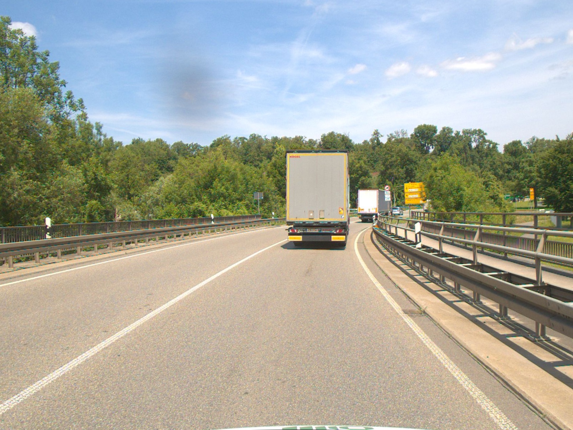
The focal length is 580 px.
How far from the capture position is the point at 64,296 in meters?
10.6

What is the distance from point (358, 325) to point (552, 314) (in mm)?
2936

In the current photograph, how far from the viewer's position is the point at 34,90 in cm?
2858

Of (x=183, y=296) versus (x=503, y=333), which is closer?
(x=503, y=333)

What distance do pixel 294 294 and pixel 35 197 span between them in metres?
16.9

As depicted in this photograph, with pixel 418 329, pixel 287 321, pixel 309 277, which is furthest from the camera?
pixel 309 277

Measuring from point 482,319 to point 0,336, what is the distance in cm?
630

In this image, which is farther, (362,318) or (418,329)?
(362,318)

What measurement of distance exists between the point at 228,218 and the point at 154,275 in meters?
30.1

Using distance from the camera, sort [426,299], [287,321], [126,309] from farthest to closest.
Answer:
1. [426,299]
2. [126,309]
3. [287,321]

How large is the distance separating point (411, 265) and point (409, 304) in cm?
580

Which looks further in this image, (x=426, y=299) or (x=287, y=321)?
(x=426, y=299)

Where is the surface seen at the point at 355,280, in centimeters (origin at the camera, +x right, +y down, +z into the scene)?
(158, 143, 1323)

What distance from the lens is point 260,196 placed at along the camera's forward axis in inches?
2138

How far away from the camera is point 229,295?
432 inches

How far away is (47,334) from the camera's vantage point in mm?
7396

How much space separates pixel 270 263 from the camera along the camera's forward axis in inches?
686

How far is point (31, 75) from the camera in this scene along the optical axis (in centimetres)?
2898

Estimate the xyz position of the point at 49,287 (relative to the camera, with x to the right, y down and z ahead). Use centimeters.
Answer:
(-475, 139, 1171)

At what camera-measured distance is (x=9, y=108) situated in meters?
24.7

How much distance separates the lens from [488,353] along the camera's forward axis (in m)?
6.11

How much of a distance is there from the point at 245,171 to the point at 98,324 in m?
53.0

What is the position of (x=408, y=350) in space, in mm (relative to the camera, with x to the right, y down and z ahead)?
(1397, 1484, 6614)
